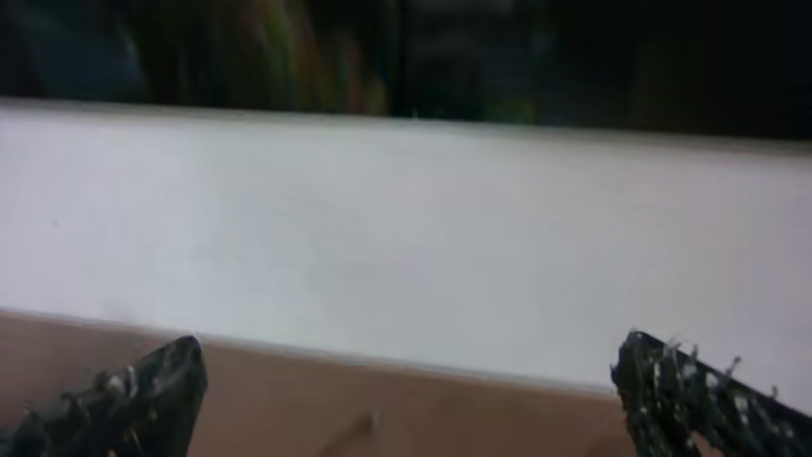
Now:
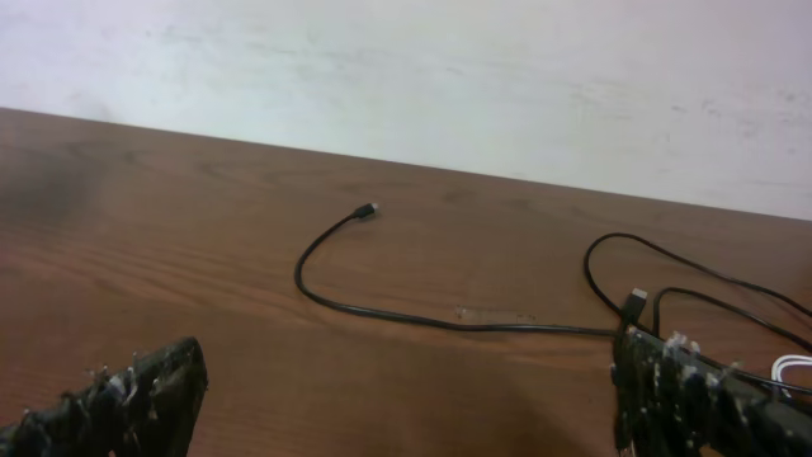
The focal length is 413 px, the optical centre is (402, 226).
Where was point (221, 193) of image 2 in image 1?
[227, 401]
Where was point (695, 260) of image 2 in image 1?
out of view
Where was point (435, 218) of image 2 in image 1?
[432, 426]
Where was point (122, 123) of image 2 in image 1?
[142, 325]
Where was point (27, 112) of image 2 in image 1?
[58, 315]
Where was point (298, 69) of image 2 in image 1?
[308, 281]
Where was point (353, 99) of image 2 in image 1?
[355, 306]
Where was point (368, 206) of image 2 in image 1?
[367, 414]
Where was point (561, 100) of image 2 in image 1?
[539, 306]
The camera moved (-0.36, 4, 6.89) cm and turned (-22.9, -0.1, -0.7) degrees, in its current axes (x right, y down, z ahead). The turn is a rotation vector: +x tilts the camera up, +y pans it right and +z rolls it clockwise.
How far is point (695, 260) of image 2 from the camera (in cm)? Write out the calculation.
Match in image 1: out of view, so can't triangulate
Depth ≈ 45.9 cm
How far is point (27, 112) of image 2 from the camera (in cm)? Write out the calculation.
Match in image 1: (58, 315)
Lens distortion: small
Corrected for the turn = (58, 315) rotated by (22.9, 0.1, 0.7) degrees = (60, 143)
Parallax in x = 60 - 27 = 33 px
Pixels from centre = 60 - 402 = -342 px
Depth = (focal length × move right - pixels from centre × move ahead) / parallax = (413 × (-0.36) - (-342) × 6.89) / 33 = (-148.68 - (-2356.38)) / 33 = 2207.7 / 33 = 66.9 cm
